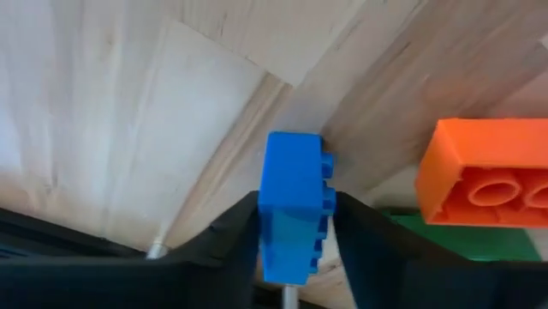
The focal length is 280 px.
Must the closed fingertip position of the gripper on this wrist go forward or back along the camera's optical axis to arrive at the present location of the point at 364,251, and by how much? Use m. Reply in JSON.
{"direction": "back", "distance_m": 0.032}

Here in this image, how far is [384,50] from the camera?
0.260ft

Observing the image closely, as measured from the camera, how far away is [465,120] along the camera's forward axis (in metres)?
0.085

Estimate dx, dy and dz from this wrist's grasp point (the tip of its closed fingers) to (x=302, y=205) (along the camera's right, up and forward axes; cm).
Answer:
(-0.2, 0.4, -2.4)

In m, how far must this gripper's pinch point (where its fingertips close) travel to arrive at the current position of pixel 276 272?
0.031

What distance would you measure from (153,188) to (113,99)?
2.17 inches

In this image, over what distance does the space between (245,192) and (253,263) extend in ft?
0.171

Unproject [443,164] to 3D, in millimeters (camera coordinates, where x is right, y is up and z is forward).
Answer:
(50, -2, 82)

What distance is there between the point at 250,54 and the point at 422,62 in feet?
0.167

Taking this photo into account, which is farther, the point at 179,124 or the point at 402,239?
the point at 179,124

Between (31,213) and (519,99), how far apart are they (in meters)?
0.257

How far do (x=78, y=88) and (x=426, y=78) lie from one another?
0.399 feet

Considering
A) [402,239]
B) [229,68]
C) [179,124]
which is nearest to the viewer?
[402,239]

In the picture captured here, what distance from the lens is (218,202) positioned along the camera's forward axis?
0.145 meters

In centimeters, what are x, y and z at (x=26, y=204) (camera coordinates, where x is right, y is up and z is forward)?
(-15.5, -3.0, 17.1)

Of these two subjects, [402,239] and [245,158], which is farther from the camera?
[245,158]

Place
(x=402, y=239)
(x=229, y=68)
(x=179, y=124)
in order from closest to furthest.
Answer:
1. (x=402, y=239)
2. (x=229, y=68)
3. (x=179, y=124)

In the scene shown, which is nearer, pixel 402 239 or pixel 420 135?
pixel 402 239

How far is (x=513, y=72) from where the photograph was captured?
79 mm

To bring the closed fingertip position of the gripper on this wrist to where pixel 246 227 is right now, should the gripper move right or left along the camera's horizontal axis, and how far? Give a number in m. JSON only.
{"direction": "left", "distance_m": 0.018}

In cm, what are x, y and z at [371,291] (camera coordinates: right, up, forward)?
(2.6, -3.6, 7.4)

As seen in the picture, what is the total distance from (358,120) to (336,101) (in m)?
0.012

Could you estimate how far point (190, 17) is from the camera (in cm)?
7.9

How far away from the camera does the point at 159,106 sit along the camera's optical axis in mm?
105

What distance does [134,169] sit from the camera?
0.135 m

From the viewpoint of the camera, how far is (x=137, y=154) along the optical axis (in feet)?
0.412

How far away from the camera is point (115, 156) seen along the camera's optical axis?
0.130 metres
